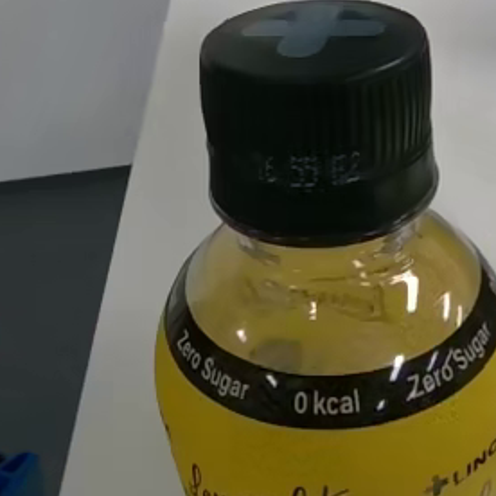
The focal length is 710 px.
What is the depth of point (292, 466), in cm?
9.7
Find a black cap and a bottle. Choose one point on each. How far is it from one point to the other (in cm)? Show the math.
Black cap: pixel (301, 121), depth ≈ 8.2 cm
Bottle: pixel (336, 401), depth ≈ 9.4 cm
Gap in the image plane ≈ 3.5 cm
Depth gap = 9.4 - 8.2 = 1.2 cm
Distance = √(gap in the image plane² + depth gap²) = √(3.5² + 1.2²) = 3.7 cm
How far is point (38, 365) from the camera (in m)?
1.34
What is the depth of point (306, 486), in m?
0.10
